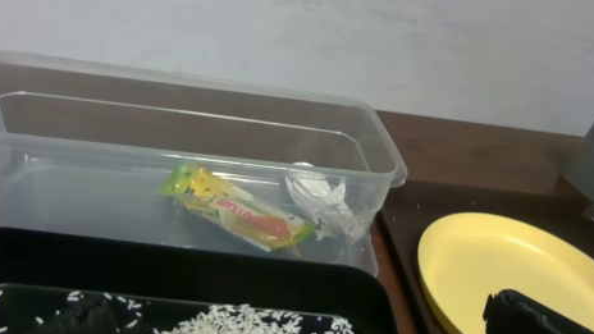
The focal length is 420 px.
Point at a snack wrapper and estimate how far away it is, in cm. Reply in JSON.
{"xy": [213, 198], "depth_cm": 26.9}
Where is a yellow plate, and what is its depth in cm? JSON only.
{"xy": [487, 255], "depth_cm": 37.9}
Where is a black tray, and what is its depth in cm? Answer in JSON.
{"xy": [10, 259], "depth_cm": 26.0}
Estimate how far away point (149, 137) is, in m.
0.372
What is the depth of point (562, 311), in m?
0.337
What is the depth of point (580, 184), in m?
0.534
